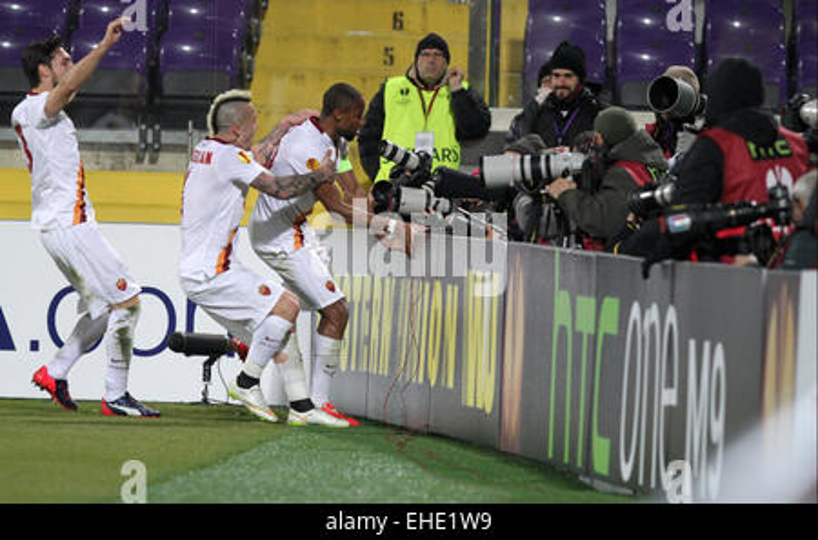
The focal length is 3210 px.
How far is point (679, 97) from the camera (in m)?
15.789
